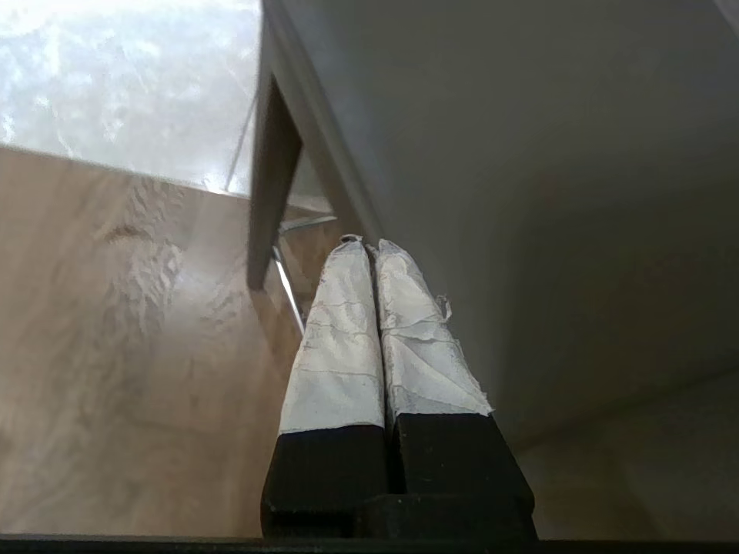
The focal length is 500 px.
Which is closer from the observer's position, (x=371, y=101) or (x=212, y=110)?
(x=371, y=101)

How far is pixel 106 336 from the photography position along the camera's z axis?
2.614 ft

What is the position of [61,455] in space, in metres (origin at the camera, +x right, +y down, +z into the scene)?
(-0.468, 0.272, 0.716)

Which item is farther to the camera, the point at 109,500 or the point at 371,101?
the point at 109,500

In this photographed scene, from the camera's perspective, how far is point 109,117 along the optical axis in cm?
95.9

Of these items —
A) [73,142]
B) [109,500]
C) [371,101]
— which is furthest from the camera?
[73,142]

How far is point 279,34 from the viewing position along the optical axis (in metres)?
0.37

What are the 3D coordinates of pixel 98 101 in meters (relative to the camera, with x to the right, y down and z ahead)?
(-0.548, -0.356, 0.968)

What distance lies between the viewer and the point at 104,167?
91.6 cm

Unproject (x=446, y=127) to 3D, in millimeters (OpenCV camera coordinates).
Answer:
(52, -102, 350)

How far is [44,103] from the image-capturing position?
93.8cm

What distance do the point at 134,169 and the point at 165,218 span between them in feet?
0.41

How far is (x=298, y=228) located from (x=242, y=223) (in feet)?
0.34

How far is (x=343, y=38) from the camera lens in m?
0.37

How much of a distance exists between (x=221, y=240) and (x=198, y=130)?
25.5 cm

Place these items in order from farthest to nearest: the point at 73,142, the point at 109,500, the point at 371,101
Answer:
the point at 73,142
the point at 109,500
the point at 371,101

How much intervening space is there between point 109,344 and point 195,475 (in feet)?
0.85

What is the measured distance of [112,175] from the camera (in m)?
0.91

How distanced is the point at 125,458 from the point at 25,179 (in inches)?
21.52

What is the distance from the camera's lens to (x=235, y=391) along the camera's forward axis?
0.81 m

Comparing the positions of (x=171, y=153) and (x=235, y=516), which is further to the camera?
(x=171, y=153)

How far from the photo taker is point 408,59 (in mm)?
370

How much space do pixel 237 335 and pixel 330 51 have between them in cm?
58.3
